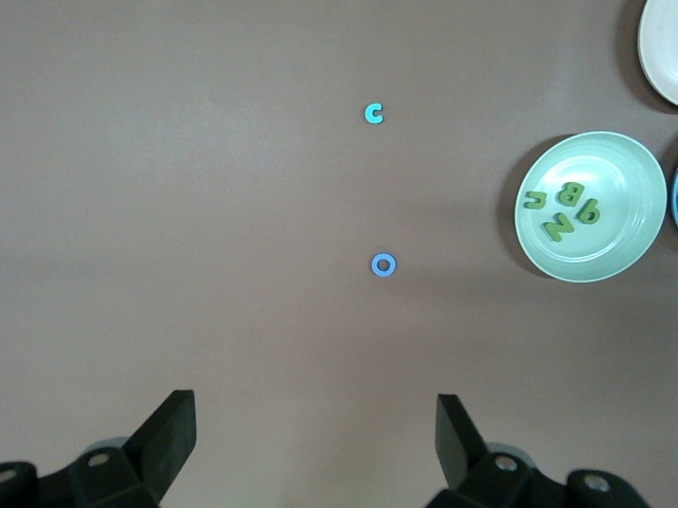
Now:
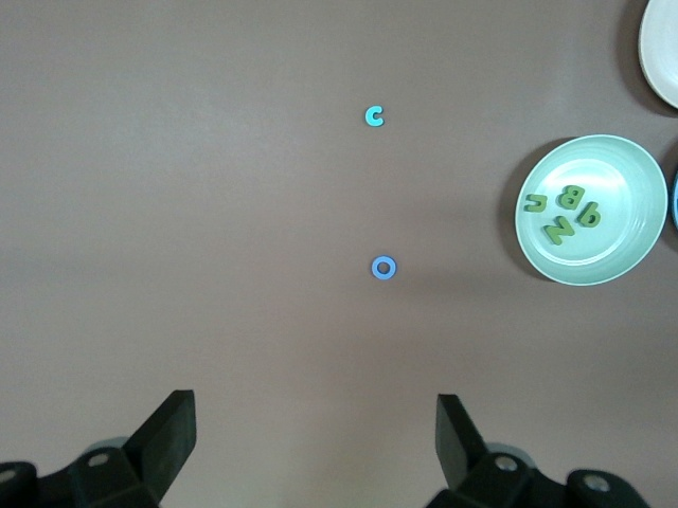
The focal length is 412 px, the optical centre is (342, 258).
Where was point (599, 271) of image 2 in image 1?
[598, 268]
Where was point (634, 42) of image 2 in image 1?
[633, 40]
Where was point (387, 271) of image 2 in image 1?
[386, 268]
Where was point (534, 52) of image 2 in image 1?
[533, 49]
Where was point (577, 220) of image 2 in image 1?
[577, 217]
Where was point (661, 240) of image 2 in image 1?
[660, 238]
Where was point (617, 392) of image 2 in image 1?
[616, 388]
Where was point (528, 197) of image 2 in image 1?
[527, 194]
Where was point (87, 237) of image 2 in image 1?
[88, 235]
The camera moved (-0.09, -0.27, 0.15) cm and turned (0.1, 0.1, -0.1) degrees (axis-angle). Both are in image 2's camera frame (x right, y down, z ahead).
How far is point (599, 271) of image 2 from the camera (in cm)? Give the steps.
Same point in image 1: (598, 268)
Lens distortion: small
Corrected for the turn = (598, 268) rotated by (-0.1, -0.1, 0.1) degrees = (597, 269)
Disparity in x = 597 - 599 = -2 px, too small to triangulate
Estimated depth ~ 55.9 cm
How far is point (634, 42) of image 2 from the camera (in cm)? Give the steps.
Same point in image 1: (633, 40)
Lens distortion: small
Corrected for the turn = (633, 40) rotated by (-0.1, -0.1, 0.1) degrees = (632, 42)
Disparity in x = 632 - 634 = -2 px, too small to triangulate
Estimated depth ~ 51.7 cm
